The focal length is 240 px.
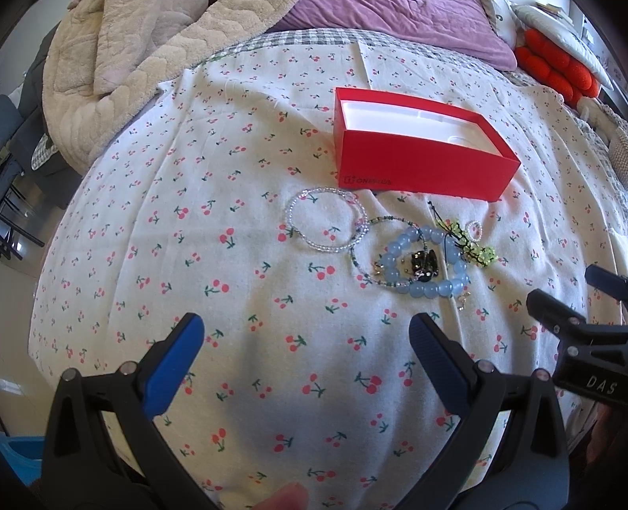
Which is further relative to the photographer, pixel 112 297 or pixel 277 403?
pixel 112 297

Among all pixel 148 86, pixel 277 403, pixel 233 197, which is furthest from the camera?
pixel 148 86

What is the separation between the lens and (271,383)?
136mm

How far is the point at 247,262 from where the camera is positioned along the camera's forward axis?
0.178m

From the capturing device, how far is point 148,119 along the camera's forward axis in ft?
0.998

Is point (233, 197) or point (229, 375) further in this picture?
point (233, 197)

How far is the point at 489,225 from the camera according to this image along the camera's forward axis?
19.0 cm

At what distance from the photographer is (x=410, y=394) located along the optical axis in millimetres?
133

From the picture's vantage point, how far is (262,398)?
13.2 cm

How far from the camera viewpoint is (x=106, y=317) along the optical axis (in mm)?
166

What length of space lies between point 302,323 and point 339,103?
0.183 metres

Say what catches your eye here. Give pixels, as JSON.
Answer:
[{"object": "clear bead bracelet", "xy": [324, 221]}, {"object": "blue bead bracelet", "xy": [427, 265]}]

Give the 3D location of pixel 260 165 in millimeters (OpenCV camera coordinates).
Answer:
(-51, -87, 220)

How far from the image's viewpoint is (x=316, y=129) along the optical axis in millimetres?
232

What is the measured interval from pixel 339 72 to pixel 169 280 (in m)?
0.376

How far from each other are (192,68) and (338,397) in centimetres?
56.3

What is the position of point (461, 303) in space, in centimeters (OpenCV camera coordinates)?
(11.3, 3.8, 16.0)

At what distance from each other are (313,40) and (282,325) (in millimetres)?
483
